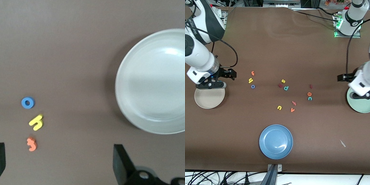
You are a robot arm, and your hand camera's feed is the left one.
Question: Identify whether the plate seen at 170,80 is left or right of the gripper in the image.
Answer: right

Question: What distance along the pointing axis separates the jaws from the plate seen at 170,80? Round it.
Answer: approximately 20cm

